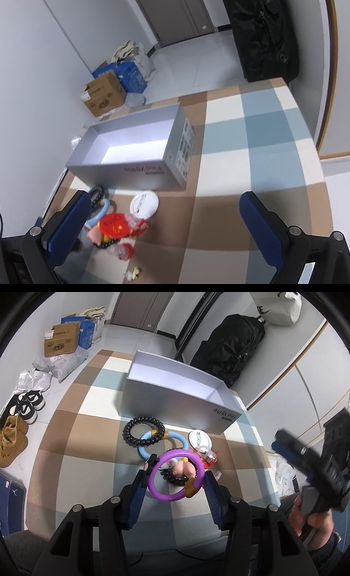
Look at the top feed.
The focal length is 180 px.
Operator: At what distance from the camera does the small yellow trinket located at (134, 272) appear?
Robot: 14.8 centimeters
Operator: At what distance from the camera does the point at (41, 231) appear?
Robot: 5.8 centimeters
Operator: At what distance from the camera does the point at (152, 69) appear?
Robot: 168.6 centimeters
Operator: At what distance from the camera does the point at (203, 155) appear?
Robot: 23.9 centimeters
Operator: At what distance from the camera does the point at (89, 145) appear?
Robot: 29.4 centimeters
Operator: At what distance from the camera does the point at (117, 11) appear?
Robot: 162.0 centimeters
